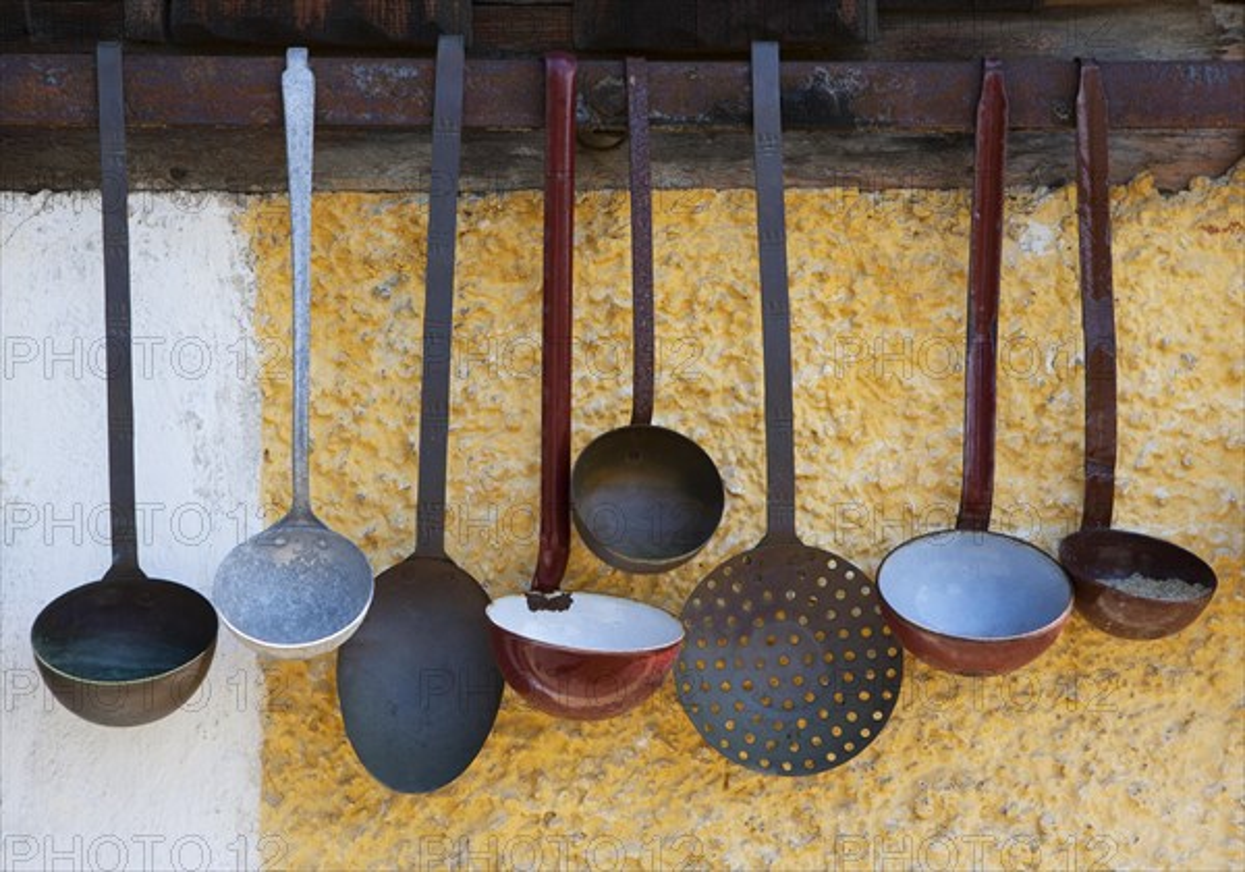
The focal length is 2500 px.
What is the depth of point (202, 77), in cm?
139.5
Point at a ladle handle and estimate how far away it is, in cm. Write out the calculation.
Position in the image: (557, 327)
Edges: (552, 592), (561, 52)
Apparent size = √((561 - 552)² + (592 - 52)²) = 540 px
True size ≈ 30.2 cm
Distance = focal length · true size / apparent size = 2500 · 30.2 / 540 = 139.8 cm
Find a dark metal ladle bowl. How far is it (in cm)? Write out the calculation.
Position in the image: (125, 648)
Edges: (36, 661), (214, 636)
Apparent size = √((214 - 36)² + (661 - 636)²) = 180 px
True size ≈ 10.0 cm
Distance = focal length · true size / apparent size = 2500 · 10.0 / 180 = 138.9 cm
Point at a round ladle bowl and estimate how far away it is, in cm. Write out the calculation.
Position in the image: (584, 652)
Edges: (494, 648), (677, 657)
Apparent size = √((677 - 494)² + (657 - 648)²) = 183 px
True size ≈ 9.9 cm
Distance = focal length · true size / apparent size = 2500 · 9.9 / 183 = 135.2 cm
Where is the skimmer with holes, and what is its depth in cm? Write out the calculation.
Position in the image: (787, 592)
Edges: (762, 44), (793, 773)
Apparent size = √((793 - 762)² + (773 - 44)²) = 730 px
True size ≈ 41.2 cm
Distance = focal length · true size / apparent size = 2500 · 41.2 / 730 = 141.1 cm
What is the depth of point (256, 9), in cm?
142.0
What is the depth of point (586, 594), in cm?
142.3
